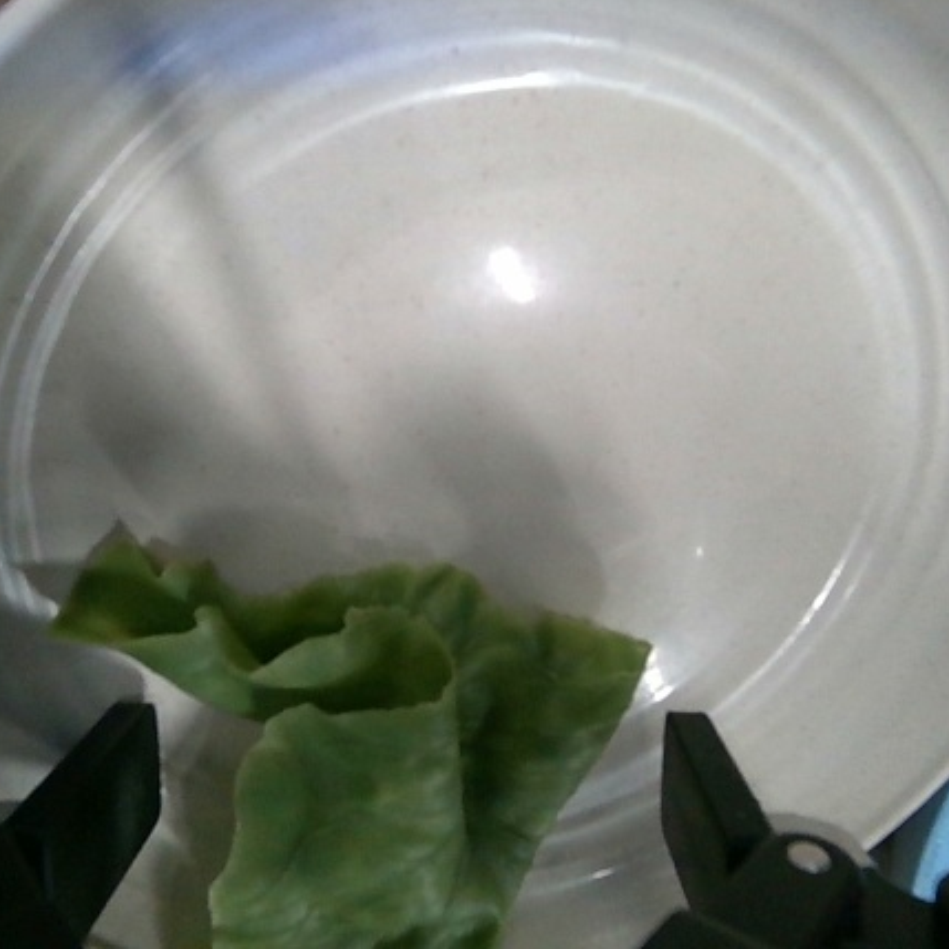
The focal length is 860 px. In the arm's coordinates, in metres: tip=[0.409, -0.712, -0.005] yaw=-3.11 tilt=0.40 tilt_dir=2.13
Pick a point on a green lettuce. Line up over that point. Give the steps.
Green lettuce: pixel (439, 717)
Going straight down, the gripper lands at: (413, 751)
Gap right in the image ≈ 0.002 m
Gap up in the image ≈ 0.027 m
Image right, in the arm's axes = (cos(yaw), sin(yaw)) = (cos(-3.11), sin(-3.11)) = (-1.000, -0.032)
Image up, in the arm's axes = (-sin(yaw), cos(yaw)) = (0.032, -1.000)
Move = gap right × image right + gap up × image up = 0.002 × (-1.000, -0.032) + 0.027 × (0.032, -1.000) = (-0.001, -0.027) m
New position = tip + move = (0.409, -0.712) + (-0.001, -0.027) = (0.408, -0.739) m
Length of the move = √((-0.001)² + (-0.027)²) = 0.027 m
Already lined up (within 0.02 m)? 0.027 ≥ 0.02, so no
